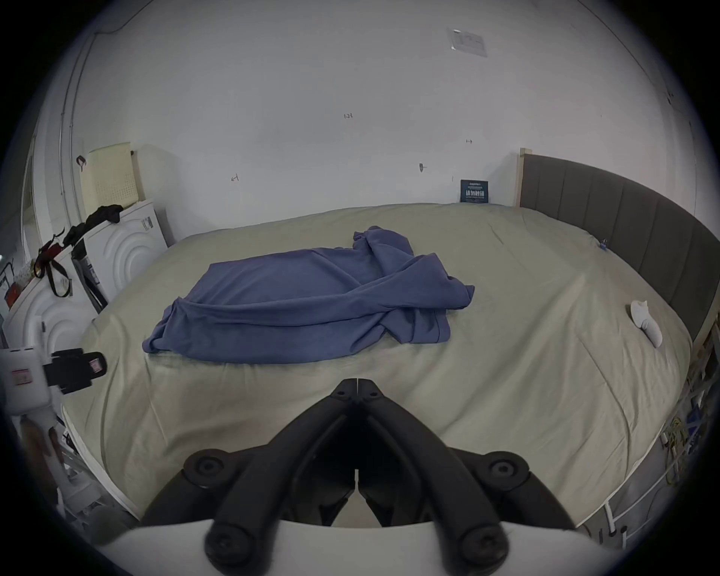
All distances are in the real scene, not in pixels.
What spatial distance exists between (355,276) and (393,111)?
0.91 meters

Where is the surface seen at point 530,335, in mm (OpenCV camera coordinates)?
(257, 70, 251)

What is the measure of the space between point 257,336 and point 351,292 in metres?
0.16

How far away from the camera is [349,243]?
575mm

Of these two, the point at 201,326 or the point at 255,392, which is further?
the point at 201,326

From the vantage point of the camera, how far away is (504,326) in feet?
0.90

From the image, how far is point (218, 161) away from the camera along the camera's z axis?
861 millimetres

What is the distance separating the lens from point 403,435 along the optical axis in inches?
2.36

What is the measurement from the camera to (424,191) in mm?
1000

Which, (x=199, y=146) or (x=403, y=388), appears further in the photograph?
(x=199, y=146)

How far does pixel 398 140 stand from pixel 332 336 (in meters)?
1.00

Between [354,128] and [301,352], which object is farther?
[354,128]

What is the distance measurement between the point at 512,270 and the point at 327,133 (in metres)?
0.96

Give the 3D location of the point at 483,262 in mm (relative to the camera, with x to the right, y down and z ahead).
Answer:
(279, -59, 430)

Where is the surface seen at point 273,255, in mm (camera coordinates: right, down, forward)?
(-227, -85, 525)

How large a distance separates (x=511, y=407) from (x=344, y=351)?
21.5 centimetres

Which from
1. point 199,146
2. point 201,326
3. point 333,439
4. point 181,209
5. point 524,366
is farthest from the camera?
point 181,209

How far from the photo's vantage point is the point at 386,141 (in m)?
0.86

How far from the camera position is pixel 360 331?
0.28 meters

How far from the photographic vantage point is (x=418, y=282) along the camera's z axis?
286 mm

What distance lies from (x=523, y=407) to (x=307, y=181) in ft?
3.72

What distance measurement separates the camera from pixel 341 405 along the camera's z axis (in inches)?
3.22

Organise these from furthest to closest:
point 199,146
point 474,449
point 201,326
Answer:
point 199,146 → point 201,326 → point 474,449
